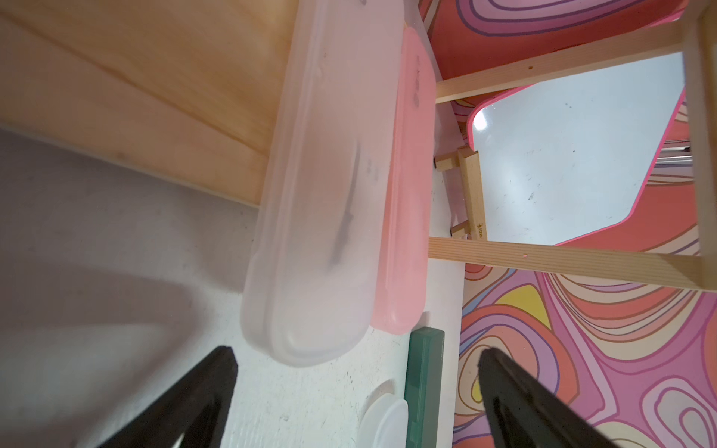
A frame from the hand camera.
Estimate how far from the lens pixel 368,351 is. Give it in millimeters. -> about 226 mm
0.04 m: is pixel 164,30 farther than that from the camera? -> yes
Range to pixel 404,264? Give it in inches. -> about 7 in
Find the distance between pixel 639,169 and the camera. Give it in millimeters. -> about 404 mm
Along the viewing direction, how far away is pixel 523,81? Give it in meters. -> about 0.24 m
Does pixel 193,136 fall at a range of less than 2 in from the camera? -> no
